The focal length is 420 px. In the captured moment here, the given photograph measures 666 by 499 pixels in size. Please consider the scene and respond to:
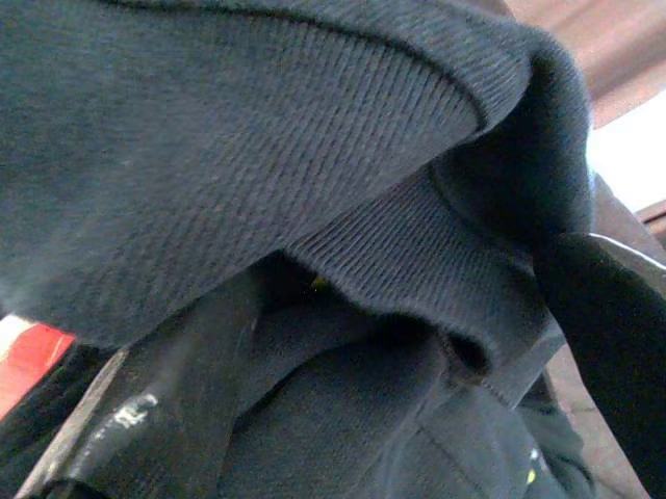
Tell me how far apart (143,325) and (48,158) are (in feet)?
0.099

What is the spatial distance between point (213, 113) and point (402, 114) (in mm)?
28

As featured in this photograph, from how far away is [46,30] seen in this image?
63 millimetres

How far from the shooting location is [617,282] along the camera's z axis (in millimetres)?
75

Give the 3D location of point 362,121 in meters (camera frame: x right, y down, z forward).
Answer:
(0.004, -0.018, 0.062)

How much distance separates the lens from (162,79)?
0.213ft

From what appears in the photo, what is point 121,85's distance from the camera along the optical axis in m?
0.064

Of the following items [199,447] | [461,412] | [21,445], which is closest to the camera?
[199,447]

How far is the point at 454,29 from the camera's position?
2.42 inches

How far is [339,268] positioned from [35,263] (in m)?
0.046

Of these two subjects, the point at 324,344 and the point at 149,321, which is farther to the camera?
the point at 324,344

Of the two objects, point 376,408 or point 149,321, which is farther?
point 376,408

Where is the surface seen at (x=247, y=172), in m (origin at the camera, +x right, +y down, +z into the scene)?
(-0.012, -0.010, 0.060)

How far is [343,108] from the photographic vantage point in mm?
62

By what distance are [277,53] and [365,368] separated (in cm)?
7.0

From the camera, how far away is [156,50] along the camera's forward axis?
6.5 centimetres

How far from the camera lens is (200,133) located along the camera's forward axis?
0.062 metres

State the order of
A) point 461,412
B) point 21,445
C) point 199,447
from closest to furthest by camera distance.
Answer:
point 199,447 < point 21,445 < point 461,412

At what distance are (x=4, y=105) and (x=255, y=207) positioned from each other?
0.137 feet

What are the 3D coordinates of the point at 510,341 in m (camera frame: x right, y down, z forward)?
(0.040, 0.022, 0.095)

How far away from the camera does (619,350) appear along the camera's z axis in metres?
0.074

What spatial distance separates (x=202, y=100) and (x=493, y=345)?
0.250 ft

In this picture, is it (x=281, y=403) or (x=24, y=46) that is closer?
(x=24, y=46)
